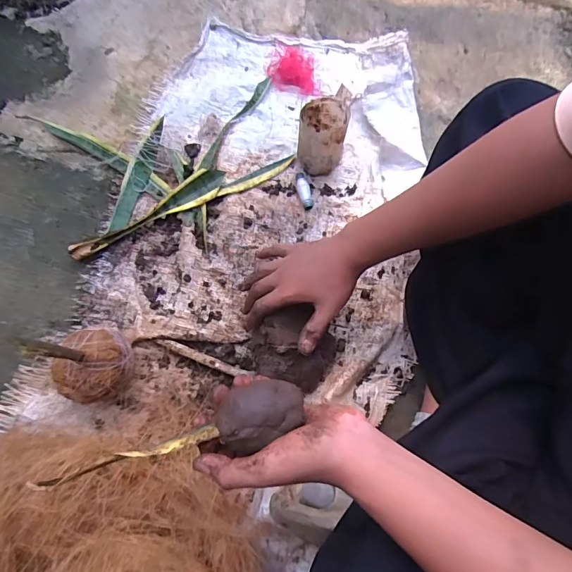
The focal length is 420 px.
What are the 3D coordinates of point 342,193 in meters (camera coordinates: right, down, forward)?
(0.088, -0.144, 0.653)

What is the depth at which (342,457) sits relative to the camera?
295mm

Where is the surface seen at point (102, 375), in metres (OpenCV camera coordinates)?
(-0.208, 0.102, 0.475)

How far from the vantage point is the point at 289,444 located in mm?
294

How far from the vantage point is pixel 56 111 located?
68.8 centimetres

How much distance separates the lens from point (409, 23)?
75.9cm

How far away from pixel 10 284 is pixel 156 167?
10.52 inches

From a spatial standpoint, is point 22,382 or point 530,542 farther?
point 22,382

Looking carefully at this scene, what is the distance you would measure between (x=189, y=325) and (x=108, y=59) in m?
0.500

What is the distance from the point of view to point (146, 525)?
0.420 meters

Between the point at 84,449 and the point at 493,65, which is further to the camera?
the point at 493,65

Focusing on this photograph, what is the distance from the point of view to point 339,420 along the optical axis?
1.036ft

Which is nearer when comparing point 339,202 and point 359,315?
point 359,315

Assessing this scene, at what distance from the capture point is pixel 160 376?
554mm

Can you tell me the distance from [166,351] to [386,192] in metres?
0.403

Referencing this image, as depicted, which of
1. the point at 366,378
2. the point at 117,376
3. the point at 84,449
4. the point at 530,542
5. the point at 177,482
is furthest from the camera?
the point at 366,378

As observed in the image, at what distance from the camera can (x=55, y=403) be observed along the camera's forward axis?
1.768ft

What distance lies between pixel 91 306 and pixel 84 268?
63mm

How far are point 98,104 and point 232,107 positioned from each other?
220mm

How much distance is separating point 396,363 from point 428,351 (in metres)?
0.048

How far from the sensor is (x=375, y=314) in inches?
22.48

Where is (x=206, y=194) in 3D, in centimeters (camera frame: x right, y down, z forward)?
(-11.9, -13.7, 62.5)

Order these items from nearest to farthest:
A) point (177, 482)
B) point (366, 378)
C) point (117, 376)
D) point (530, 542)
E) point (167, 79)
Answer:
point (530, 542) < point (177, 482) < point (117, 376) < point (366, 378) < point (167, 79)
